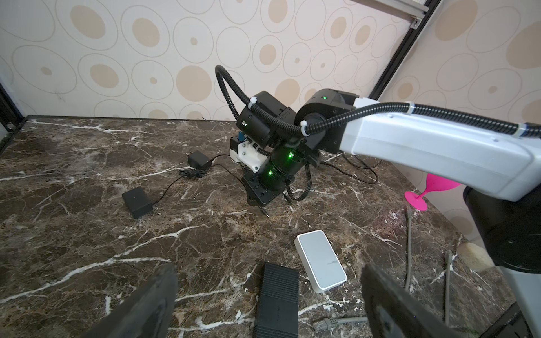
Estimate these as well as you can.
How wide should I open the fingers to get around the white box-shaped switch?
[1] 0.015 meters
[2] 0.074 meters
[3] 0.025 meters
[4] 0.043 meters
2
How far from the camera would you say the white box-shaped switch is?
[1] 0.719 meters
[2] 0.203 meters
[3] 0.108 meters
[4] 0.382 meters
4
